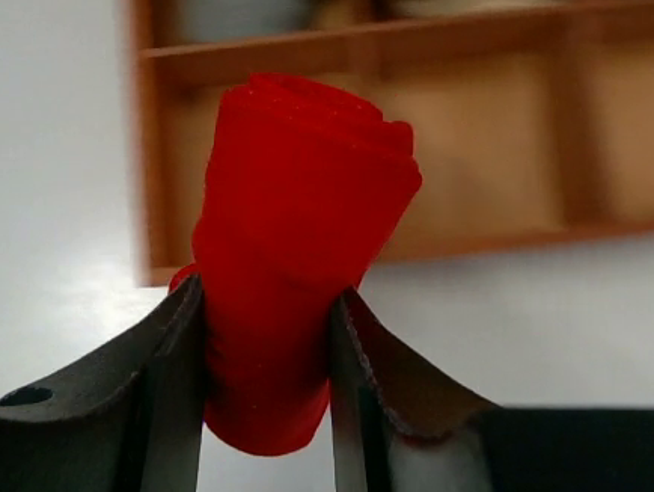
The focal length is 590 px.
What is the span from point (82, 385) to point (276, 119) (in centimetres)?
6.1

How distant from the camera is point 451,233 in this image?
10.37 inches

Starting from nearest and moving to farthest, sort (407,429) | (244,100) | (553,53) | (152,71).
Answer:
(407,429)
(244,100)
(152,71)
(553,53)

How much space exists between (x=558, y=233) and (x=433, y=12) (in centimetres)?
9.7

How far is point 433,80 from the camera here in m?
0.26

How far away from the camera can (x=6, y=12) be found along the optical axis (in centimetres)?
26.7

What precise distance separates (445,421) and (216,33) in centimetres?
19.7

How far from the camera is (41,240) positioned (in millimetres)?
261

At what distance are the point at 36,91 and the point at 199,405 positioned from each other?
0.20 metres

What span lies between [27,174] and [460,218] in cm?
19.7

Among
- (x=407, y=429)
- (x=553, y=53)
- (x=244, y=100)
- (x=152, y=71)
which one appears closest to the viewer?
(x=407, y=429)

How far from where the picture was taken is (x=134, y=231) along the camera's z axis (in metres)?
0.26

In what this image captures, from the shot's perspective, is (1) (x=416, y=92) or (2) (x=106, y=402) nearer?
(2) (x=106, y=402)

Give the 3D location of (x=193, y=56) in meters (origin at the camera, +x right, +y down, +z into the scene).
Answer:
(-0.052, -0.073, 0.223)

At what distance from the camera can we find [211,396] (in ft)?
0.46

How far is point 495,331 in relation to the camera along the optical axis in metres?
0.26

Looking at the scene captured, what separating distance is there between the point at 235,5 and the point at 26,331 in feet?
0.55

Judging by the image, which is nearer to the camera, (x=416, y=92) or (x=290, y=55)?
(x=290, y=55)

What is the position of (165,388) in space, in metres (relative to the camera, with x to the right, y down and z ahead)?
(-0.026, 0.023, 0.094)

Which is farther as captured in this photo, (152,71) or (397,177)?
(152,71)

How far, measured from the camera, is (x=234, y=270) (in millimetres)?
127

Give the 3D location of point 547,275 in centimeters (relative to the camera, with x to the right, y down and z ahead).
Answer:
(9.7, 1.3, 26.6)

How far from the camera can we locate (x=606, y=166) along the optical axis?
0.766ft
